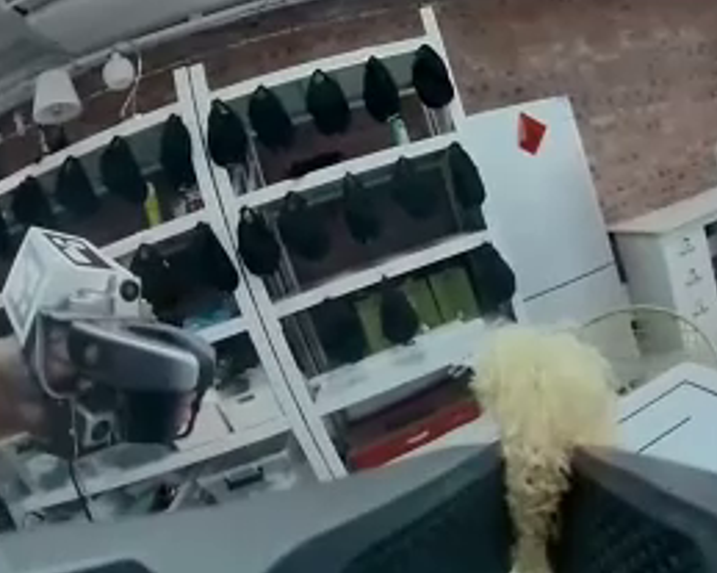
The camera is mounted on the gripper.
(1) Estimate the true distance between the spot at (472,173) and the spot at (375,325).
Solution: Approx. 0.79 m
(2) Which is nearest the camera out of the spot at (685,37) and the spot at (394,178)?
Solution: The spot at (394,178)
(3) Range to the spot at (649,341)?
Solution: Approx. 2.01 m
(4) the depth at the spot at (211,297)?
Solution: Approx. 1.87 m
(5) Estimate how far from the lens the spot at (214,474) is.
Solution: Approx. 1.82 m
